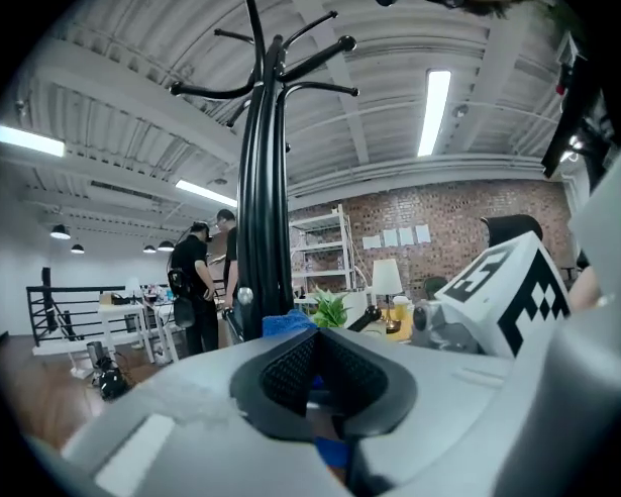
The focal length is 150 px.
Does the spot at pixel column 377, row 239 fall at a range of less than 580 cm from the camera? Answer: Yep.
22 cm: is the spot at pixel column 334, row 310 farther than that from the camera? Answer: Yep.
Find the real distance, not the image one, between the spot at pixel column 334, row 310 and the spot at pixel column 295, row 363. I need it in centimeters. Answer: I get 39.9 cm.
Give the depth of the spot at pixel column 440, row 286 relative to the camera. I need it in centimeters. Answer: Estimated at 199.8 cm.
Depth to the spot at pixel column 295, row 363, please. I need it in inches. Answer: 3.1 in or so.
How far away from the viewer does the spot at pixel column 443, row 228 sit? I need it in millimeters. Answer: Close to 2072 mm.
